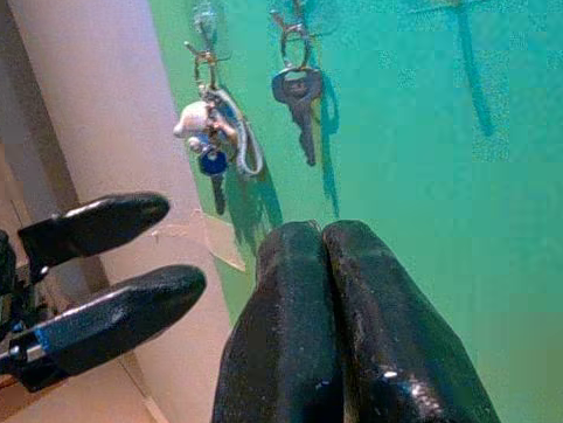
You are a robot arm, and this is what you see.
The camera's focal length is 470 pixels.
- distance camera to the spot at pixel (530, 54): 142 millimeters.
- measured depth of the spot at pixel (273, 189): 299 millimeters.
- depth reading for the spot at pixel (254, 220): 339 millimeters.
- the spot at pixel (404, 187) distance to camera: 203 millimeters.
- d(the spot at pixel (542, 115), the spot at pixel (146, 312)): 150 millimeters.
- the spot at pixel (542, 115) depth: 145 millimeters.
- extra camera distance the spot at pixel (331, 209) compared to the spot at pixel (146, 312): 78 millimeters.
